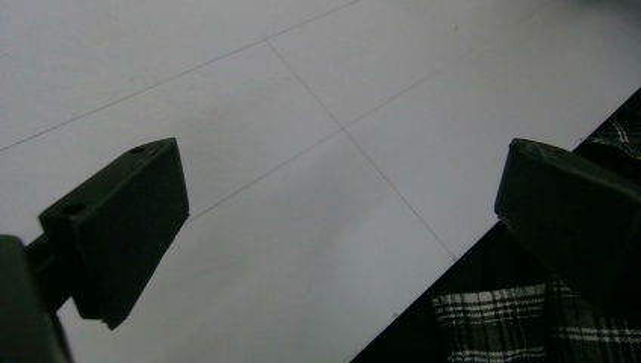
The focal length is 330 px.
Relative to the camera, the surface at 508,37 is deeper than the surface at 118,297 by 22 cm.
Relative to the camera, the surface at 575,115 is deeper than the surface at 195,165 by 6 cm.
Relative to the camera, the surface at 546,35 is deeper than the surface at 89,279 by 23 cm.
